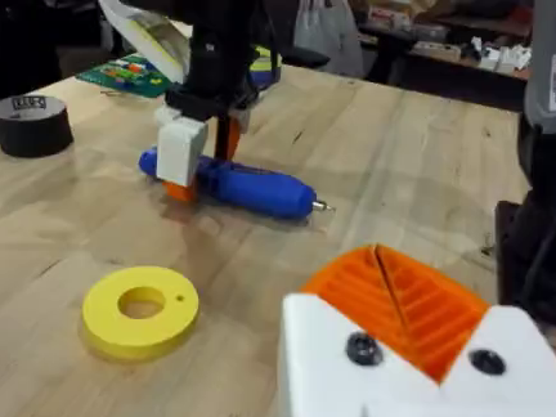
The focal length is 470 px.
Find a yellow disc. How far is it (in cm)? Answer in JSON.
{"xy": [126, 339], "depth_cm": 33.6}
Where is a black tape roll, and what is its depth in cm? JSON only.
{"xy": [31, 124], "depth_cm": 54.6}
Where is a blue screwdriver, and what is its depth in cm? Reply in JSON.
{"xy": [267, 192], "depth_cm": 48.6}
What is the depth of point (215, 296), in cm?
40.3
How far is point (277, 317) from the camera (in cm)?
39.0
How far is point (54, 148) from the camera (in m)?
0.576
